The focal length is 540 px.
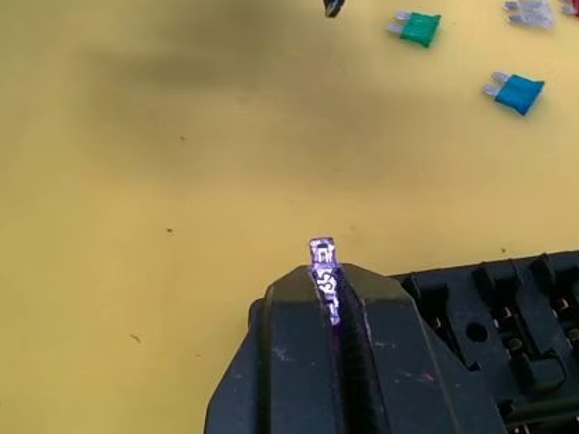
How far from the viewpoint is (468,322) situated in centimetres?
13.0

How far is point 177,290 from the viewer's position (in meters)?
0.151

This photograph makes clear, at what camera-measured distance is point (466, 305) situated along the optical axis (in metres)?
0.132

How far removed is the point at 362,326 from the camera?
2.90 inches

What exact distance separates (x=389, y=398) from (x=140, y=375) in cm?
9.0

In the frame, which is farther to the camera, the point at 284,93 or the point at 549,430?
the point at 284,93

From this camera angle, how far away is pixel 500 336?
131 millimetres

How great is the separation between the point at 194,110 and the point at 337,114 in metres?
0.051

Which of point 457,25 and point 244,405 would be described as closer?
point 244,405

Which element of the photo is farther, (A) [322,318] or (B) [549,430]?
(B) [549,430]

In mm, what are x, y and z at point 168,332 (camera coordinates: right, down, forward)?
(-32, 31, 143)

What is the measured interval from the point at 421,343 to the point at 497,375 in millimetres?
62

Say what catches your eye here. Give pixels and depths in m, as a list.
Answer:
- purple fuse [323,269]: 0.099 m

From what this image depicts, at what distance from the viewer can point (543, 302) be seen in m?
0.135

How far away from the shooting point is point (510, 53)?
0.752ft

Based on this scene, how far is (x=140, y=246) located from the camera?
15.8cm

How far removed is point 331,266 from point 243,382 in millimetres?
38

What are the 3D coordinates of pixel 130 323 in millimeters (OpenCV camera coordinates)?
(-42, 28, 144)
